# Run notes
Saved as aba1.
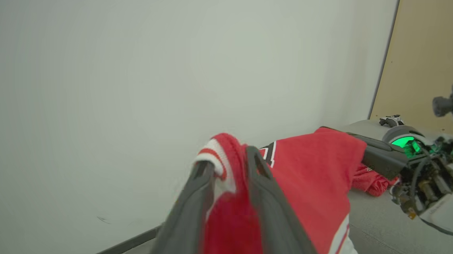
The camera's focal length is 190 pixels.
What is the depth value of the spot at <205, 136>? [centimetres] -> 81.7
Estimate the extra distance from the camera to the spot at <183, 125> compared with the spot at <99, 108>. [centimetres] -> 16.5
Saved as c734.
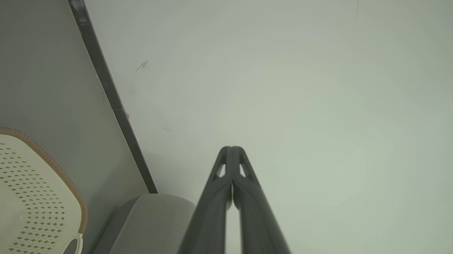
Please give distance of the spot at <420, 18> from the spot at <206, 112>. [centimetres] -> 52.1
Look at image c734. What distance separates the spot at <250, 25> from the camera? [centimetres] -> 44.2
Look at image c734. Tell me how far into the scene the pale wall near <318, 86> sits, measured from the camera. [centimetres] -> 45.9
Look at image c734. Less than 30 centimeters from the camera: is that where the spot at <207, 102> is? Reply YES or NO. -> NO
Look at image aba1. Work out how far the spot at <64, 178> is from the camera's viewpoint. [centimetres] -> 58.8
